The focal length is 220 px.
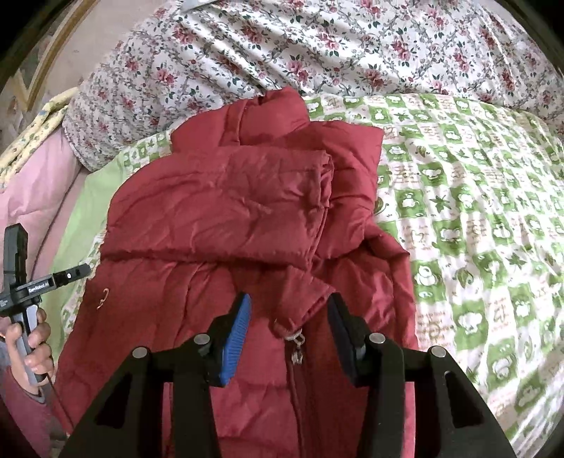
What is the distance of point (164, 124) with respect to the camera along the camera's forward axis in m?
0.405

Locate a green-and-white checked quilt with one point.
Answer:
(476, 218)

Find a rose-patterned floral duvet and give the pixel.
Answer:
[353,46]

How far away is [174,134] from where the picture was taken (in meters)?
0.350

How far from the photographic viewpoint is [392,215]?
219mm

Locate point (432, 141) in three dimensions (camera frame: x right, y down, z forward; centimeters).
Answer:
(22.6, -15.4, 25.3)

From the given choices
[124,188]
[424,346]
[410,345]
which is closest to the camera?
[410,345]

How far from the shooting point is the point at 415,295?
0.539 feet

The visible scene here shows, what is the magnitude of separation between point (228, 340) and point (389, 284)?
0.402 feet

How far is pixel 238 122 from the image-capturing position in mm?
315

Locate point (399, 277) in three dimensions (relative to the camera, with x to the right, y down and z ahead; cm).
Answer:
(8.7, 2.8, 14.9)

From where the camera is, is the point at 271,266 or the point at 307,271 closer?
the point at 307,271

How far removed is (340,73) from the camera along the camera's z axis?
0.313 m

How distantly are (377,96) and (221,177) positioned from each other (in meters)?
0.324

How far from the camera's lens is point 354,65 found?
0.282 meters

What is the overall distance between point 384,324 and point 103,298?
364 mm

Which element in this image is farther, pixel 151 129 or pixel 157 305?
pixel 151 129

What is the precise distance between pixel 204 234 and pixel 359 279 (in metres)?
0.146

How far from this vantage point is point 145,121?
0.400 meters
